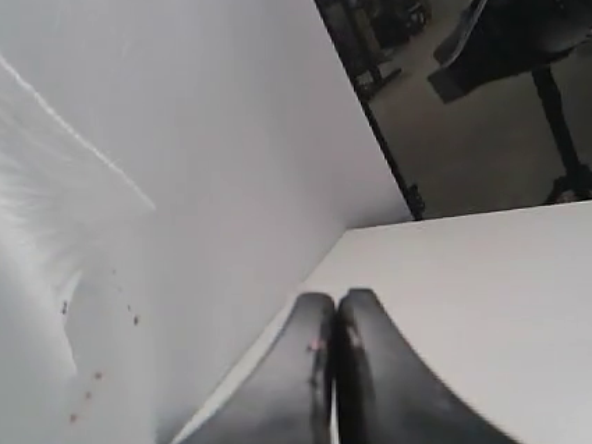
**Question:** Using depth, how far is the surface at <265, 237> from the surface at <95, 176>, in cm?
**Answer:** 26.0 cm

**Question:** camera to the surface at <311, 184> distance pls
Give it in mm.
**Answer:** 923 mm

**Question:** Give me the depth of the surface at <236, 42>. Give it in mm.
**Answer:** 803 mm

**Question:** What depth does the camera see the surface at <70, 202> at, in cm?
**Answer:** 63.2 cm

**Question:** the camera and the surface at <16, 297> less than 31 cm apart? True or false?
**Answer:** false

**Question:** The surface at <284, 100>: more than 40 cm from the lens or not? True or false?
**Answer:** true

